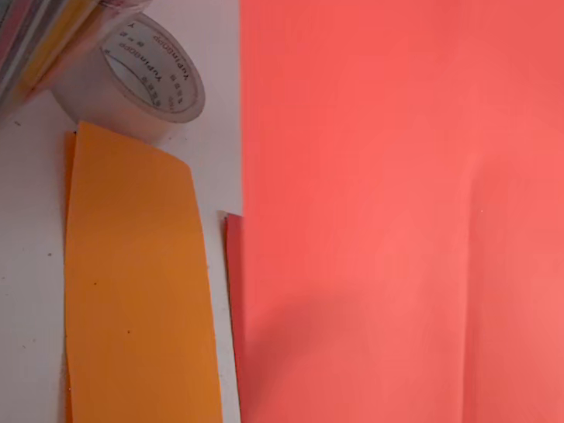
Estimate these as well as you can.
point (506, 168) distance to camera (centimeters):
13.6
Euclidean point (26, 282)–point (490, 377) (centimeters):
28.9
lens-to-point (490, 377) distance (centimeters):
15.3
